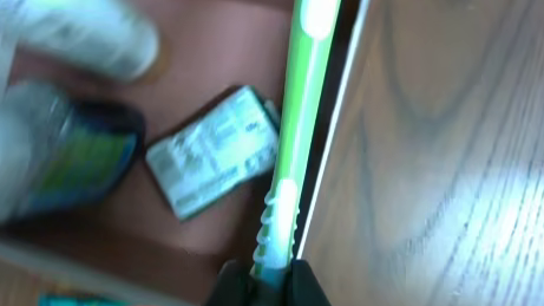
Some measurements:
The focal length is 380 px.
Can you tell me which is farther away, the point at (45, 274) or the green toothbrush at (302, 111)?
The point at (45, 274)
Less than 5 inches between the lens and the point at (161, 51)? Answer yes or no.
No
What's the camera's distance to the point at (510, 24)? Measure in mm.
258 millimeters
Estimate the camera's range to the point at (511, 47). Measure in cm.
25.8 centimeters
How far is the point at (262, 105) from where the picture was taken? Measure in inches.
10.1 inches
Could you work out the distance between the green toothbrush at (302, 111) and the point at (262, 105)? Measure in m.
0.169 meters
